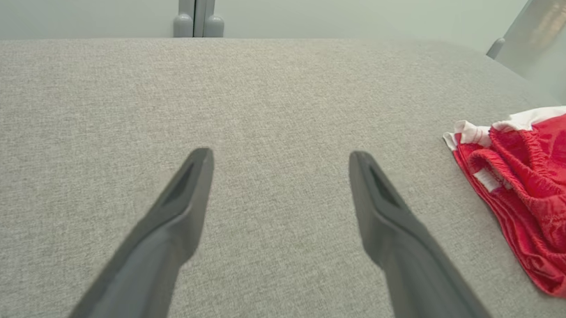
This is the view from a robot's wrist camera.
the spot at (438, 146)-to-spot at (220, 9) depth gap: 0.381 m.
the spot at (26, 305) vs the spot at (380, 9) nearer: The spot at (26, 305).
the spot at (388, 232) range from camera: 0.080 m.
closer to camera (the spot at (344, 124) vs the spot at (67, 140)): The spot at (67, 140).
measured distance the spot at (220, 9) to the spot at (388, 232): 0.724 m.
